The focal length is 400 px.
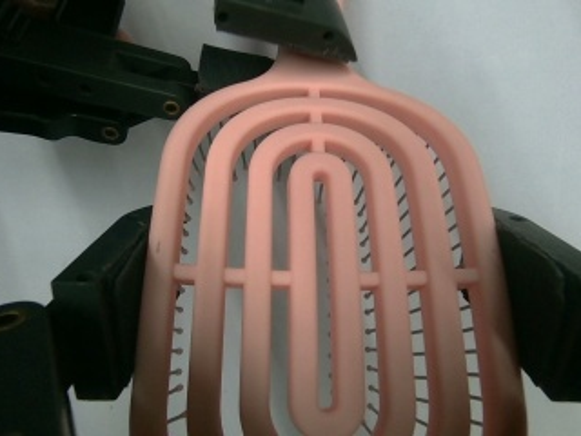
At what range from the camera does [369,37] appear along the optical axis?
0.16m

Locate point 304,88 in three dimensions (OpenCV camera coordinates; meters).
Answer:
(0.003, -0.028, 0.086)

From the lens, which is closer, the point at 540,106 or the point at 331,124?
the point at 331,124

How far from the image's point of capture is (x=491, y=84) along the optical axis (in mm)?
159

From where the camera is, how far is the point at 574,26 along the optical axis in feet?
0.53

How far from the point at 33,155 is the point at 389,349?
154 mm

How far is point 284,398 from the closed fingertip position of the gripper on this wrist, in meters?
0.07

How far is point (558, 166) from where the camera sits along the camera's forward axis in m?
0.15

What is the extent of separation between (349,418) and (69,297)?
0.165 feet

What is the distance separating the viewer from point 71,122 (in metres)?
0.11

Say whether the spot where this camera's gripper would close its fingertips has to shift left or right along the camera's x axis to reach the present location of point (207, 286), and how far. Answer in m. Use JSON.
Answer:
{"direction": "left", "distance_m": 0.023}

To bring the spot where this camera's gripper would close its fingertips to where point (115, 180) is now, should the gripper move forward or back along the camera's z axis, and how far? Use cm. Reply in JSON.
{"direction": "forward", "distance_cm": 4.1}

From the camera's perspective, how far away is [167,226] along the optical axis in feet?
0.25

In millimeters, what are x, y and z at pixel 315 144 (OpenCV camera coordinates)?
(5, -15, 79)

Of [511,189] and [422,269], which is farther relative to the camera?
[511,189]

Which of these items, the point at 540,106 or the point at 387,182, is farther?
the point at 540,106

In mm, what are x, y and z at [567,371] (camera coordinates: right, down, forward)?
(44, 24, 62)

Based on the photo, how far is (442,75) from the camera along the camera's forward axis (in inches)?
6.28

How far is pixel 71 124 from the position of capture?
109 millimetres

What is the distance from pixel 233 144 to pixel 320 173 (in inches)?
0.73

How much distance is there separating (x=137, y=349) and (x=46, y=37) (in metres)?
0.09

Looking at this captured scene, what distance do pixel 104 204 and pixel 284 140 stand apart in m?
0.10

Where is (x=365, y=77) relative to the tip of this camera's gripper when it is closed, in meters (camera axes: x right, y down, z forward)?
(0.023, -0.065, 0.047)

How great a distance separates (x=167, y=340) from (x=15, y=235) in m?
0.12

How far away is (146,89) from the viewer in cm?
10.8
